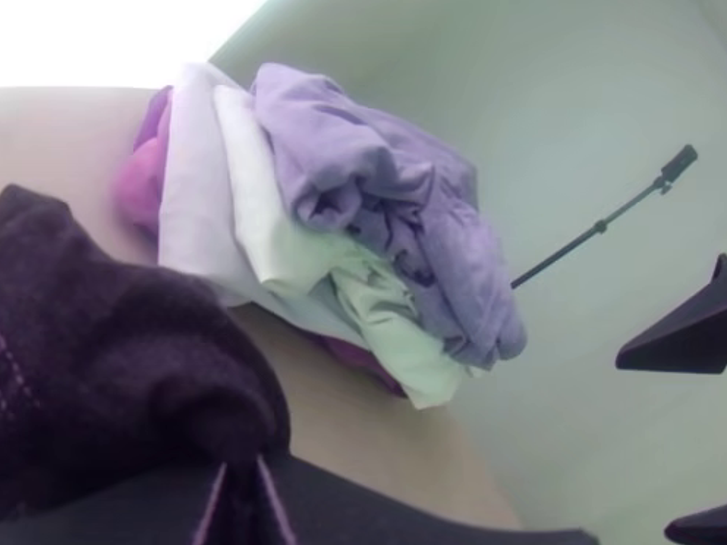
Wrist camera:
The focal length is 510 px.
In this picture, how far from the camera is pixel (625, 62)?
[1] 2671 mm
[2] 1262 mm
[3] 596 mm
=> [2]
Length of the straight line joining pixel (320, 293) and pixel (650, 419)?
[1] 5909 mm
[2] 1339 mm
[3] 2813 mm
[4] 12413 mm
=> [2]
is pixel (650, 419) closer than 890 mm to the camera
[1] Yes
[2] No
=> [2]
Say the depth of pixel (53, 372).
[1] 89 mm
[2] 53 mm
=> [1]
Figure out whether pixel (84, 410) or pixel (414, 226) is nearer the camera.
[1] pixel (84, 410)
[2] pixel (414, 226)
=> [1]
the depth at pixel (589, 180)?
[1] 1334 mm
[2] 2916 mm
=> [1]
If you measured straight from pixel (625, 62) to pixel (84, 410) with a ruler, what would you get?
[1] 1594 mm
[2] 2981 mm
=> [1]
